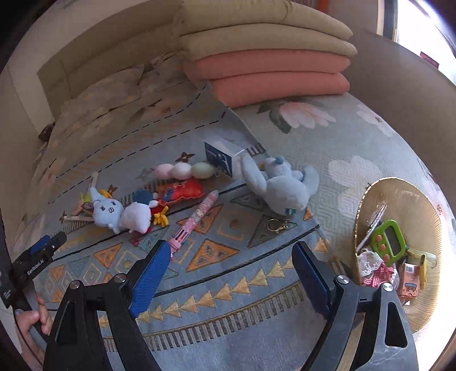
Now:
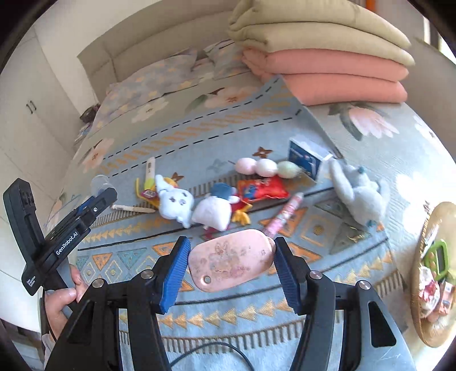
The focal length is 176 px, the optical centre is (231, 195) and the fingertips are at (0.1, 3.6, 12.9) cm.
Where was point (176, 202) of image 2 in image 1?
[106, 210]
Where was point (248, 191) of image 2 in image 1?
[166, 194]
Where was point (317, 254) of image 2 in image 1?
[234, 249]
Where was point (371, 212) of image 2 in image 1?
[286, 200]
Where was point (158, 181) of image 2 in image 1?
[93, 193]
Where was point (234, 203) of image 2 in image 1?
[153, 207]
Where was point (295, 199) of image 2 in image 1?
[208, 197]
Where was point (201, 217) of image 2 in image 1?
[125, 222]
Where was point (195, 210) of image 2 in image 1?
[121, 216]
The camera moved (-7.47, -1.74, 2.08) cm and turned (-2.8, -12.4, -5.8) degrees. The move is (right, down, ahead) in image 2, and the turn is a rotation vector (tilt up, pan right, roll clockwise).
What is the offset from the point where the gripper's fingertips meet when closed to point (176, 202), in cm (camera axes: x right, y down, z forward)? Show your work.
In image 1: (106, 210)
Lens distortion: too large to triangulate
Depth ~ 27.4 cm
Right of the camera = (x - centre x) * depth / focal length = (176 - 231) * 27.4 / 176 = -8.6 cm
Down from the camera = (y - centre y) * depth / focal length = (202 - 195) * 27.4 / 176 = 1.1 cm
From the fingertips = (right, down, depth) - fingertips = (-8.6, 1.1, 27.4) - (0.1, 3.6, 12.9) = (-8.7, -2.5, 14.5) cm
If I closed now, would that point be between the fingertips? no
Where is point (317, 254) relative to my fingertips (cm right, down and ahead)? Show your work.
In image 1: (234, 249)
Lens distortion: too large to triangulate
Depth ~ 22.5 cm
Right of the camera ~ 12.6 cm
Down from the camera ~ 8.6 cm
From the fingertips = (right, down, depth) - fingertips = (12.6, 8.6, 22.5) - (0.1, 3.6, 12.9) = (12.5, 5.0, 9.6) cm
If I closed now, would that point be between the fingertips? no
